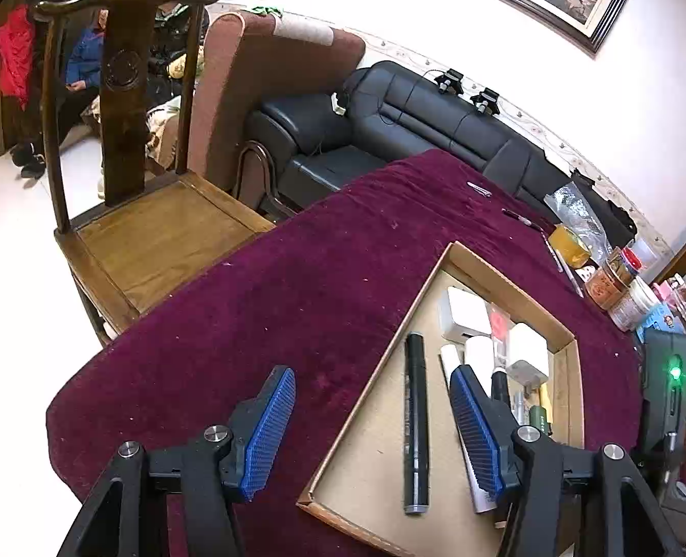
how far past the spot at column 329, row 352 is the spot at column 325, row 45, depth-wise
A. 26.2 inches
B. 37.0 inches
Answer: B
how far past the spot at column 451, row 420 is the spot at column 266, row 192, depth-wise
A. 88.3 inches
B. 42.9 inches
Answer: B
how far past the spot at column 612, row 280 is the spot at column 214, row 160, depth-wise
A. 29.0 inches
B. 44.9 inches
Answer: A
Distance of the spot at column 386, row 524 from the lens?
A. 13.8 inches
B. 5.7 inches
C. 8.8 inches
Answer: B
What's the as-the-crow-flies distance from the spot at column 386, row 524 to the spot at column 451, row 420?
A. 3.8 inches
B. 25.6 inches
C. 7.2 inches
D. 13.6 inches
Answer: A
Please estimate how far the spot at column 329, row 352 lies from the spot at column 266, row 192.
A. 16.0 inches
B. 47.6 inches
C. 27.6 inches
Answer: B
